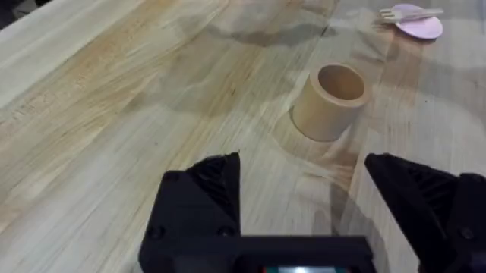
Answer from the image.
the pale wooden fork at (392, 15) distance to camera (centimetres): 39.8
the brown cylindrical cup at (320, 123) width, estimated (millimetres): 56
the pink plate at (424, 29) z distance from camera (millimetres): 411
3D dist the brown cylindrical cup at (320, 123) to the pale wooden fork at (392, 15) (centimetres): 25.5
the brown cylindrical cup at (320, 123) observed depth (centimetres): 26.5
